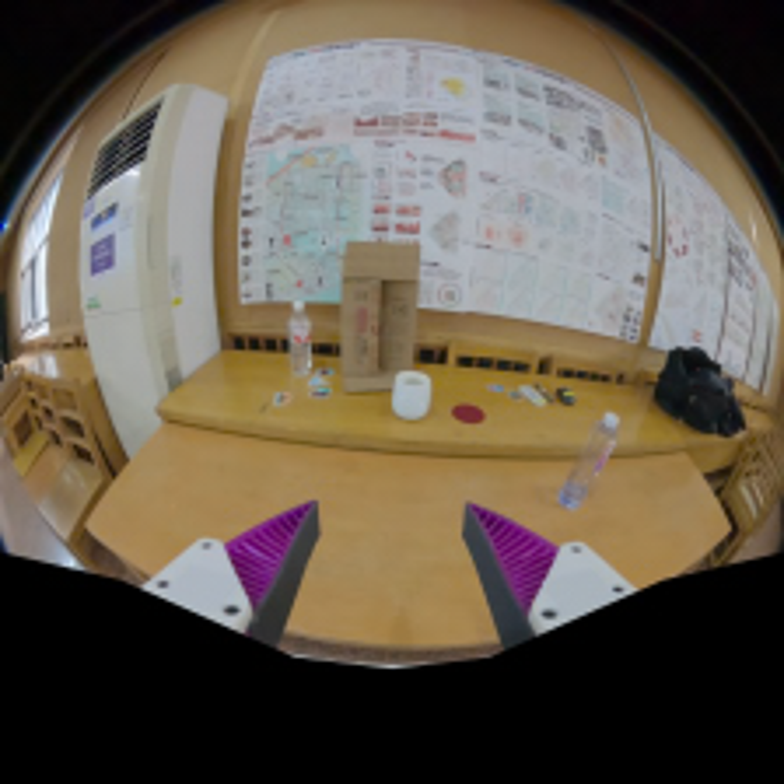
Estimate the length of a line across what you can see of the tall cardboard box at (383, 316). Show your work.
Actual span ≈ 21.8 cm
Endpoints: (341, 316), (414, 316)
Span in the image = 414 - 341 = 73 px
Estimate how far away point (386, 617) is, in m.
0.36
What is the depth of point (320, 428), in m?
0.70
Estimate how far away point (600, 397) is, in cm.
95.0
